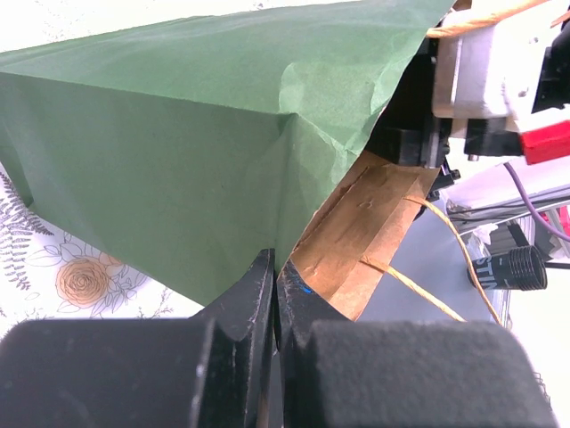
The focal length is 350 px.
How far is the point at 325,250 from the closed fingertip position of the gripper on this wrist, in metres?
0.068

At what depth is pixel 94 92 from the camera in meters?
0.156

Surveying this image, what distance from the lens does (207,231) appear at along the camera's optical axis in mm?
151

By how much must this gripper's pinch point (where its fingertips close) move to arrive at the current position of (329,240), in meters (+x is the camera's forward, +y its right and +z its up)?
(0.068, 0.034, 0.004)

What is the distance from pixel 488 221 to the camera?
0.769 m

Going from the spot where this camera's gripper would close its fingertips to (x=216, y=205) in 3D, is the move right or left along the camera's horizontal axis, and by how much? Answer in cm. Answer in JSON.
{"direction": "left", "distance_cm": 2.3}

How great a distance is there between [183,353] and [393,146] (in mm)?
197

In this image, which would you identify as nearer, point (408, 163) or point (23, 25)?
point (408, 163)

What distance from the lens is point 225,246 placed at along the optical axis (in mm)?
147

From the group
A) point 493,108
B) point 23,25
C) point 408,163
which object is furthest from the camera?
point 23,25

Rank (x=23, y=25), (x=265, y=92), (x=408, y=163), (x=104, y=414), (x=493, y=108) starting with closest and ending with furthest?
(x=104, y=414)
(x=265, y=92)
(x=493, y=108)
(x=408, y=163)
(x=23, y=25)

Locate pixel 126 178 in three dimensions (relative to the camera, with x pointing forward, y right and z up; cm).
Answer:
(17.1, -7.5, 1.9)

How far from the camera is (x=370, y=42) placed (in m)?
0.123

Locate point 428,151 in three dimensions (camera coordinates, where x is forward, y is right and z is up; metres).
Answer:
(0.200, 0.087, 0.038)

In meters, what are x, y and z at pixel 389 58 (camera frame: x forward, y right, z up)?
(0.117, 0.038, 0.053)

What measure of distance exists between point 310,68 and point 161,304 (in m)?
0.271

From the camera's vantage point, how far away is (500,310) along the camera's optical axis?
84.0 centimetres

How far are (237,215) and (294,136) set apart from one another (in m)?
0.041

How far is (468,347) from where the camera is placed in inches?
1.24

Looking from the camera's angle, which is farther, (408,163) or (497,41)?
(408,163)

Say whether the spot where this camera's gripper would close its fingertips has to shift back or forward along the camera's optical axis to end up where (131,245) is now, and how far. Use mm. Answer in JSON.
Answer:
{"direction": "forward", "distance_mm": 48}

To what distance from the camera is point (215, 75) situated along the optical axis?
130 millimetres

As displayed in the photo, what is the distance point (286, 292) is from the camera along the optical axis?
97 millimetres

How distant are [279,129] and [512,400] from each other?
97 mm

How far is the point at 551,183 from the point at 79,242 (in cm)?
78.1

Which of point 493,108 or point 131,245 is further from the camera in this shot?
point 131,245

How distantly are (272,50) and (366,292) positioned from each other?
12.9 centimetres
